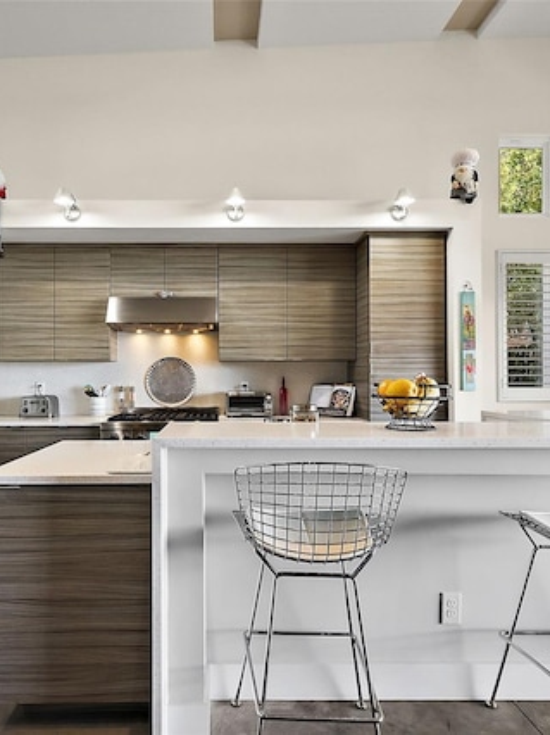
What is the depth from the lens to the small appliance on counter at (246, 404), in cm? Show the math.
Opposite edges: (225, 403), (272, 404)
True size parallel to the image plane ~ 38.9 cm
Apparent size = sqrt((272 - 225)**2 + (404 - 403)**2) = 47 px
Focal length ~ 600 px
Depth = focal length * true size / apparent size = 600 * 38.9 / 47 = 496.6 cm
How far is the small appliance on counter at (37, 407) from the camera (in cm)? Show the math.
Opposite edges: (19, 406), (59, 406)
True size parallel to the image plane ~ 33.3 cm
Apparent size = 59 - 19 = 40 px
Depth = focal length * true size / apparent size = 600 * 33.3 / 40 = 499.5 cm
